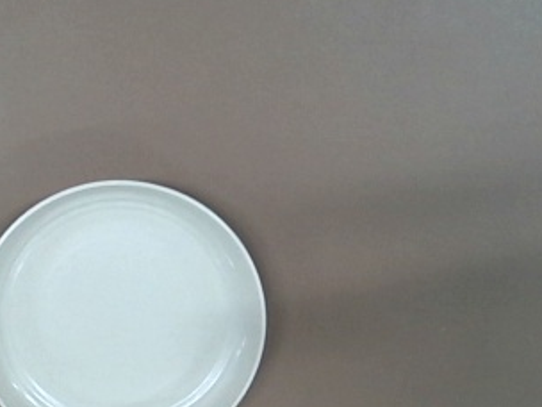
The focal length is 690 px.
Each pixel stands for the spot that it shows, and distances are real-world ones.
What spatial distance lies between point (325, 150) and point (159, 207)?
120 mm

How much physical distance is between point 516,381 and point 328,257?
17.2 centimetres

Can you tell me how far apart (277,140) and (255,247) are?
0.075 m

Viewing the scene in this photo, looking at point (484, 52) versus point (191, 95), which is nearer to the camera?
point (191, 95)

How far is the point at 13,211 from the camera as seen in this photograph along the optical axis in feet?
1.484

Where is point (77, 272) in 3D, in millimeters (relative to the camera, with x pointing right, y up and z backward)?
(-134, -47, -462)

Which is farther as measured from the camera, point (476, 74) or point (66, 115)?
point (476, 74)

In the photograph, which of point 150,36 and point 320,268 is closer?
point 150,36

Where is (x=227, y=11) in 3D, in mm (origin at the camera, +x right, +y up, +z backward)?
(-30, 126, -465)

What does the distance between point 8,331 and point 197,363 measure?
0.443ft

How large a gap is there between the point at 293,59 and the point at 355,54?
0.042 meters

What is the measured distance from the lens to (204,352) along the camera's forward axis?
1.592ft

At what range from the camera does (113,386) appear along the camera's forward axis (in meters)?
0.477

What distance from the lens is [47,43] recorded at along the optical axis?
444mm

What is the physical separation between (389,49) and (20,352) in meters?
0.327

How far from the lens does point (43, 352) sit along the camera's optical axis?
0.463 m

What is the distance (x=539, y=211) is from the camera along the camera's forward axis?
1.717 feet

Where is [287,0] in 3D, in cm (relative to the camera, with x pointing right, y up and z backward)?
(0.9, 13.3, -47.2)

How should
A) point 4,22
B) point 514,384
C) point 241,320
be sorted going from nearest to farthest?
1. point 4,22
2. point 241,320
3. point 514,384

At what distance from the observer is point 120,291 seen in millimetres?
470

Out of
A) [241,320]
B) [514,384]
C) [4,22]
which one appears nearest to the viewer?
[4,22]

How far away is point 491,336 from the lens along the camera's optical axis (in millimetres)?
529

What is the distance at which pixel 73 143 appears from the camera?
17.93 inches
